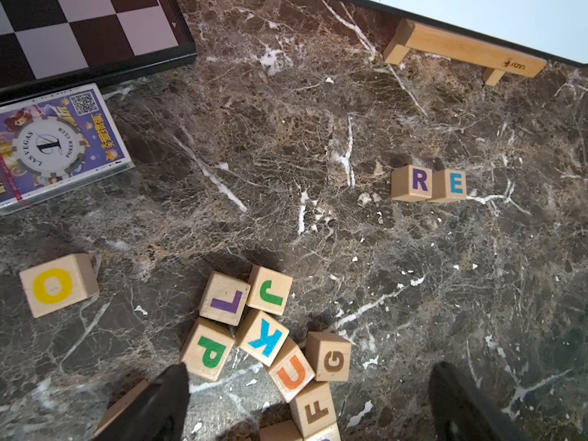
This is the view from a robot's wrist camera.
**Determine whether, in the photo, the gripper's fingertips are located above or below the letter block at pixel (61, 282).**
Below

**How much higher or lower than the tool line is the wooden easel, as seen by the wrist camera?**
Up 101 mm

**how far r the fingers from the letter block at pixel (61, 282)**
180 mm

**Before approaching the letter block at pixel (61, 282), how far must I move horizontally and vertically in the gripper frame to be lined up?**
Left 155 mm, down 35 mm

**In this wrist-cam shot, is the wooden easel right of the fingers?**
Yes

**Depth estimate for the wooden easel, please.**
285 mm

